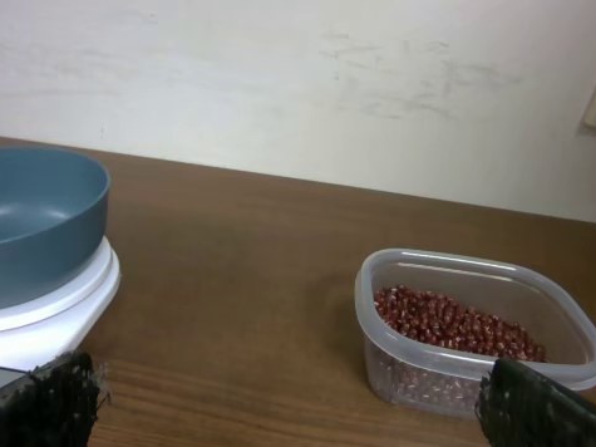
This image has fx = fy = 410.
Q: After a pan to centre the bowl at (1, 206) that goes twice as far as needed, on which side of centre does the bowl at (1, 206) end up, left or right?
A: right
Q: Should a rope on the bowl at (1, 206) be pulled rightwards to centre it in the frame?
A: yes
